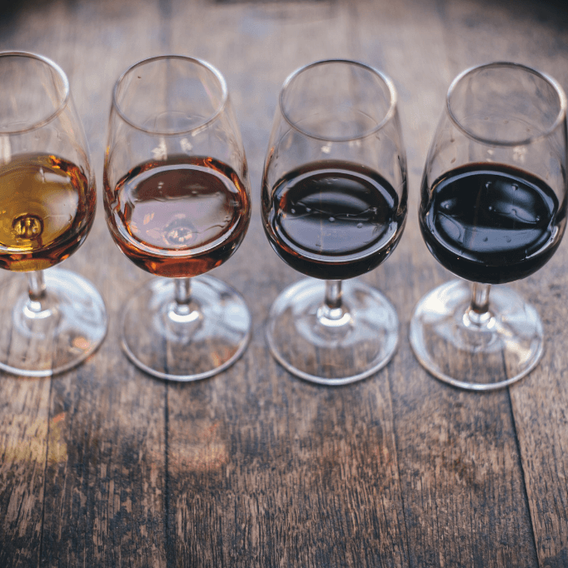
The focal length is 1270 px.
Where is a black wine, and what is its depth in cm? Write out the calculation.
Pixel: (490, 222)
Endpoints: (419, 215), (563, 230)
Apparent size = √((563 − 419)² + (230 − 215)²) = 145 px
True size ≈ 6.3 cm
Distance from the camera = focal length × true size ÷ apparent size = 1270 × 6.3 ÷ 145 = 55.2 cm
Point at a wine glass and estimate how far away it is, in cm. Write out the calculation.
Pixel: (26, 211)
Endpoints: (5, 52), (47, 376)
Apparent size = √((47 − 5)² + (376 − 52)²) = 327 px
True size ≈ 14.7 cm
Distance from the camera = focal length × true size ÷ apparent size = 1270 × 14.7 ÷ 327 = 57.1 cm
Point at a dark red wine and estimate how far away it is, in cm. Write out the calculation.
Pixel: (179, 215)
Endpoints: (107, 221), (250, 208)
Apparent size = √((250 − 107)² + (221 − 208)²) = 144 px
True size ≈ 6.3 cm
Distance from the camera = focal length × true size ÷ apparent size = 1270 × 6.3 ÷ 144 = 55.6 cm
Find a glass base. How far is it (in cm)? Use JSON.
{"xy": [40, 326], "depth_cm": 60.1}
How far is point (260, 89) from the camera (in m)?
0.670
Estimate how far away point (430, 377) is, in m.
0.574
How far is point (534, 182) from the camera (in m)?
0.548
